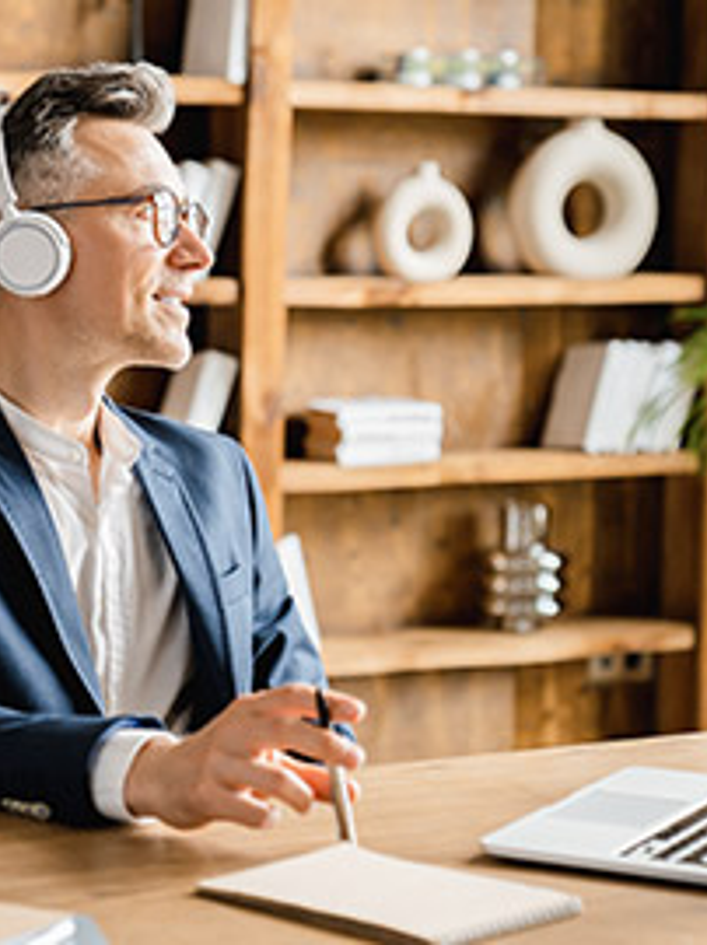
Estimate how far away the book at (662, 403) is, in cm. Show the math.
Edge pixels: (678, 342), (652, 452)
True size ≈ 19.6 cm
Apparent size = √((678 − 652)² + (452 − 342)²) = 113 px
Focal length ≈ 2120 px
Distance = focal length × true size / apparent size = 2120 × 19.6 / 113 = 367.7 cm
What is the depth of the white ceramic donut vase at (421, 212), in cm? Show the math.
Edge pixels: (424, 160), (424, 283)
True size ≈ 20.2 cm
Apparent size = 283 − 160 = 123 px
Distance = focal length × true size / apparent size = 2120 × 20.2 / 123 = 348.2 cm
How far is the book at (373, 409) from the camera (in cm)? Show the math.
Edge pixels: (305, 408), (442, 408)
True size ≈ 22.5 cm
Apparent size = 442 − 305 = 137 px
Distance = focal length × true size / apparent size = 2120 × 22.5 / 137 = 348.2 cm
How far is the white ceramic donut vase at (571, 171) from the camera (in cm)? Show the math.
Edge pixels: (582, 118), (582, 278)
True size ≈ 27.2 cm
Apparent size = 278 − 118 = 160 px
Distance = focal length × true size / apparent size = 2120 × 27.2 / 160 = 360.4 cm
